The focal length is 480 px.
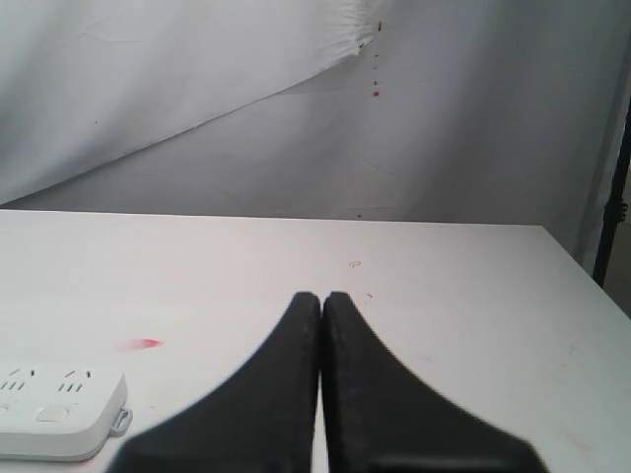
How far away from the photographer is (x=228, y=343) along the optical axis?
445 mm

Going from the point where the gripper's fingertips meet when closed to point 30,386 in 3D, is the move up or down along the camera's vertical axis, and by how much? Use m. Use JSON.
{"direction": "down", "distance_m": 0.091}

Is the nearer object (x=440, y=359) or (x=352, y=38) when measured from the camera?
(x=440, y=359)

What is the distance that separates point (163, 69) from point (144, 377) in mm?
554

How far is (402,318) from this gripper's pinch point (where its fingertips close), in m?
0.377

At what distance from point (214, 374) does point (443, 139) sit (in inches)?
23.34

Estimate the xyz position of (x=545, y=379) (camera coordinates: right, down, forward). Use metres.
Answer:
(0.192, 0.137, 0.408)

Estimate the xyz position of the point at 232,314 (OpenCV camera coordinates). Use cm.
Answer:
(-8.2, 9.9, 48.4)

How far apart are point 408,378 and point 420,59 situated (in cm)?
78.1

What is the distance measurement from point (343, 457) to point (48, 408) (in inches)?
13.78

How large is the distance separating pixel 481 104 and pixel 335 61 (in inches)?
10.04

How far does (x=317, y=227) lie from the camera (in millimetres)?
672

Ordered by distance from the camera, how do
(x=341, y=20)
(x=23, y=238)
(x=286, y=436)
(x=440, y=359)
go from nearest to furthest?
(x=286, y=436)
(x=440, y=359)
(x=23, y=238)
(x=341, y=20)

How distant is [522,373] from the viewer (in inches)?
16.30

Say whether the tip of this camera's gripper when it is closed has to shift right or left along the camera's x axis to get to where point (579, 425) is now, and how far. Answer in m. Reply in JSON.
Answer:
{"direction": "right", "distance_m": 0.195}

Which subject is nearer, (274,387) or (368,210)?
(274,387)

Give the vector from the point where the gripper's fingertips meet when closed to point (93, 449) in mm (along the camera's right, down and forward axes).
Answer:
(-152, 125, 213)

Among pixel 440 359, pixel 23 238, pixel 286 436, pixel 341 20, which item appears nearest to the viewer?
pixel 286 436

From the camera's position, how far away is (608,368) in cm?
42.2

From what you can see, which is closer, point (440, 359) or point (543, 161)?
point (440, 359)

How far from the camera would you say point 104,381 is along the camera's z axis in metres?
0.363

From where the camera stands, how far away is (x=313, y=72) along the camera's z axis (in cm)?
79.9

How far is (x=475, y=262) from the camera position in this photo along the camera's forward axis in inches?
23.26

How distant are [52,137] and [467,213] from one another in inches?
29.37

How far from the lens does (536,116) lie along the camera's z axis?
0.825 m

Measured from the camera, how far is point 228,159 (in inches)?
34.02

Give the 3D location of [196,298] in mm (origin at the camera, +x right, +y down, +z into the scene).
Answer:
(-123, 86, 510)
